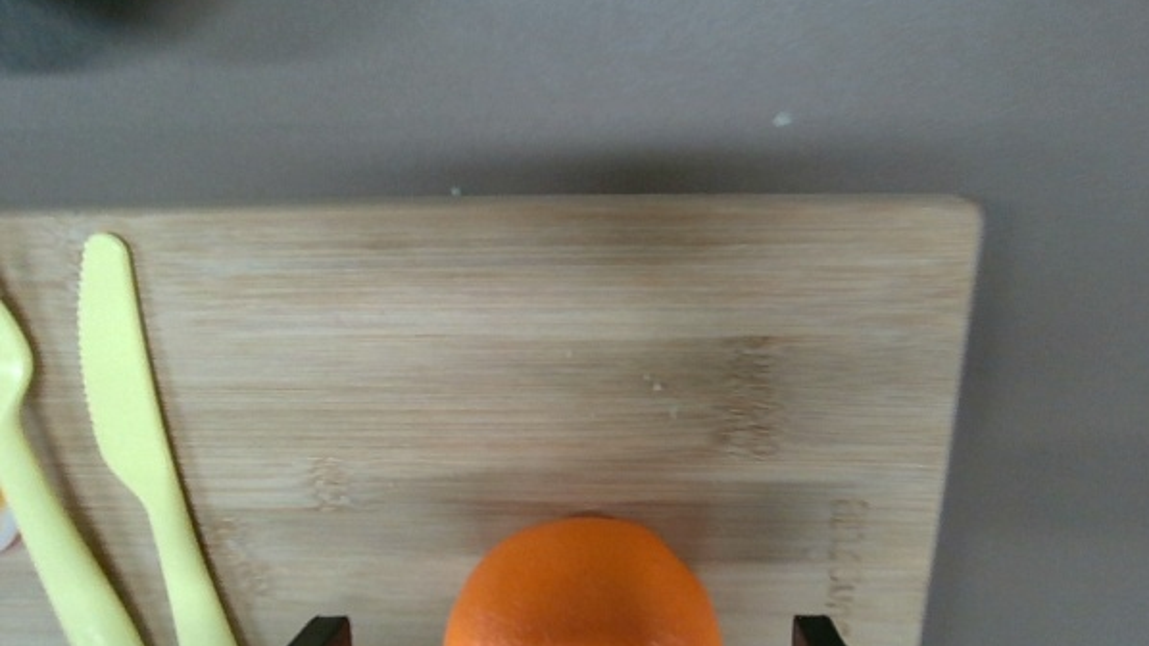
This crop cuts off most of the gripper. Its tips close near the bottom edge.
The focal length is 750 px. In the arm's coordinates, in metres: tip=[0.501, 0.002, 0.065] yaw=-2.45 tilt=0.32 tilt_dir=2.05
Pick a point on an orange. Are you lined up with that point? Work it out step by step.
Orange: pixel (583, 639)
Where the gripper would land: (587, 552)
Gap right in the picture ≈ 0.000 m
Gap up in the picture ≈ -0.012 m
Picture right, in the arm's axes = (cos(yaw), sin(yaw)) = (cos(-2.45), sin(-2.45)) = (-0.770, -0.638)
Picture up, in the arm's axes = (-sin(yaw), cos(yaw)) = (0.638, -0.770)
Move = gap right × picture right + gap up × picture up = 0.000 × (-0.770, -0.638) + (-0.012) × (0.638, -0.770) = (-0.008, 0.009) m
Goal = tip + move = (0.501, 0.002) + (-0.008, 0.009) = (0.493, 0.011) m
Length of the move = √((-0.008)² + 0.009²) = 0.012 m
Lined up (within 0.02 m)? 0.012 < 0.02, so yes
